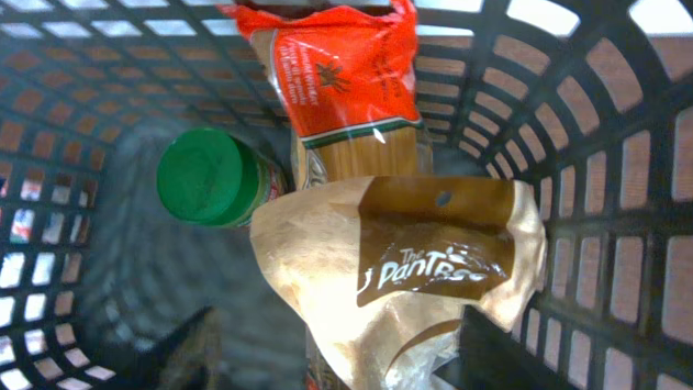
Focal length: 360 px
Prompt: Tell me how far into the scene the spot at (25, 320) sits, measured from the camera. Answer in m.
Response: roughly 0.29 m

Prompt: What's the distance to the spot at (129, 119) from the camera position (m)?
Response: roughly 0.32 m

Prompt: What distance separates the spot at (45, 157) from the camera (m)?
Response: roughly 0.29 m

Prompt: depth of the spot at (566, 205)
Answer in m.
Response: roughly 0.16 m

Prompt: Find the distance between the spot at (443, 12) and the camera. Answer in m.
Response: roughly 0.14 m

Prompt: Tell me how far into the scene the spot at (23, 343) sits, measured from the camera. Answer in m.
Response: roughly 0.29 m

